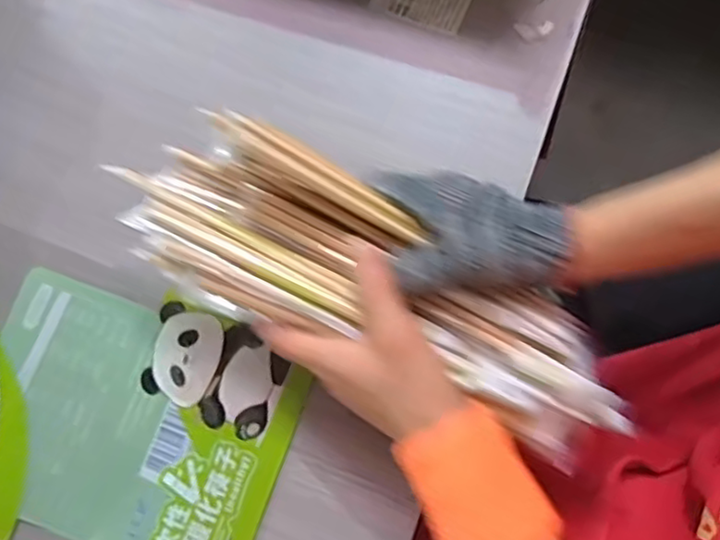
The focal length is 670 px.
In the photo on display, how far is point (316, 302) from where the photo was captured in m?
0.374

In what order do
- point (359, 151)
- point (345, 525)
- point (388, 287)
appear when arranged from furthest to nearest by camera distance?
point (359, 151), point (345, 525), point (388, 287)

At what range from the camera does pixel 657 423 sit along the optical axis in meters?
0.469

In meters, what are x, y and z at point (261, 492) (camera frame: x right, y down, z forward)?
(-0.064, 0.144, 0.433)

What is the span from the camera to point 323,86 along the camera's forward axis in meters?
0.489

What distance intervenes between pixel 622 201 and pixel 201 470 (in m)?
0.312

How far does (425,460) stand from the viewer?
330mm

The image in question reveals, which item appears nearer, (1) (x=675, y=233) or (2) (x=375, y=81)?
(1) (x=675, y=233)

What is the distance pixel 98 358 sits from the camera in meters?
0.471

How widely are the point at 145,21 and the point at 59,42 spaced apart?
0.072 m

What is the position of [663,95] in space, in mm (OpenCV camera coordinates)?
(438, -252, 942)

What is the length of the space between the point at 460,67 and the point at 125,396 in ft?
1.076

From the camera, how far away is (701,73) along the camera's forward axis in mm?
959

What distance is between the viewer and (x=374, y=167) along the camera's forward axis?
18.53 inches

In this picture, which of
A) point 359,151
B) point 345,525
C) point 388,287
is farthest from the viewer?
point 359,151

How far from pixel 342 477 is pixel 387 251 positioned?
153mm

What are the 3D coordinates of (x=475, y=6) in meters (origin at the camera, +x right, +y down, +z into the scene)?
(0.084, -0.192, 0.479)

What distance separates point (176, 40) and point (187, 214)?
19.3cm

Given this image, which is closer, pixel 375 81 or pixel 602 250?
pixel 602 250

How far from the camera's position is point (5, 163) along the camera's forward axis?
1.695ft

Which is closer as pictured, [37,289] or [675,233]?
[675,233]

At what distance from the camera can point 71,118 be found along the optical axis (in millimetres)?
522

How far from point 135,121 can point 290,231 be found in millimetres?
201
